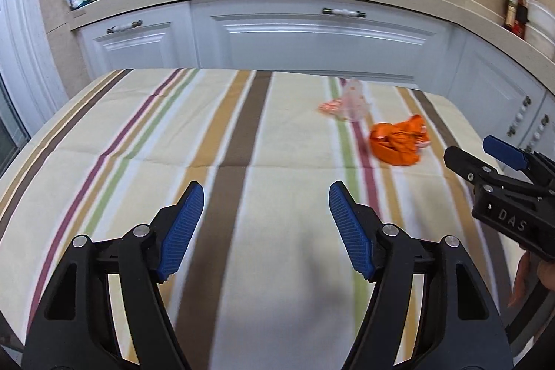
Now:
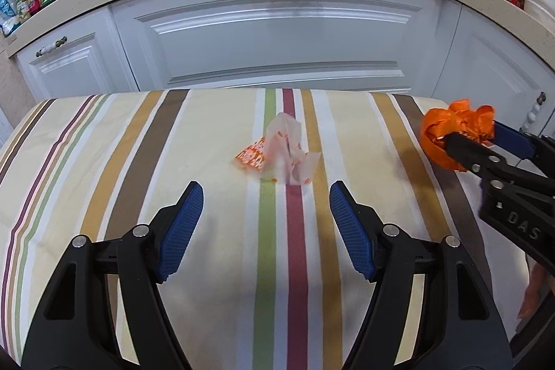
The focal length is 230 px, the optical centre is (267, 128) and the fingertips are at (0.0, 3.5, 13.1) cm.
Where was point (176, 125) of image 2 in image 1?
[270, 91]
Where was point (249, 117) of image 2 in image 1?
[322, 92]
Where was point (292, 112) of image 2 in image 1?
[349, 93]
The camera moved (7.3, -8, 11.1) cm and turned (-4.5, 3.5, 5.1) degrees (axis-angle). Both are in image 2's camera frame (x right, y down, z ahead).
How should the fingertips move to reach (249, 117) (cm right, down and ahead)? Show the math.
Match in image 1: (322, 92)
Lens distortion: small
Corrected for the turn = (322, 92) rotated by (4.5, -3.5, -5.1) degrees = (304, 70)
Disparity in x = 304 − 249 = 55 px
Pixels from centre = 304 − 267 = 37 px
Depth = (focal length × move right − pixels from centre × move ahead) ÷ disparity = (230 × 7.3 − 37 × 11.1) ÷ 55 = (1679 − 410.7) ÷ 55 = 1268.3 ÷ 55 = 23.1 cm
Right of the camera = (x − centre x) × depth ÷ focal length = (249 − 267) × 23.1 ÷ 230 = -1.8 cm
Down from the camera = (y − centre y) × depth ÷ focal length = (117 − 128) × 23.1 ÷ 230 = -1.1 cm
Offset = (right, down, depth) − fingertips = (-1.8, -1.1, 23.1) − (0.0, 3.5, 13.1) = (-1.8, -4.6, 10.0) cm
Is that point where the fingertips would close? no
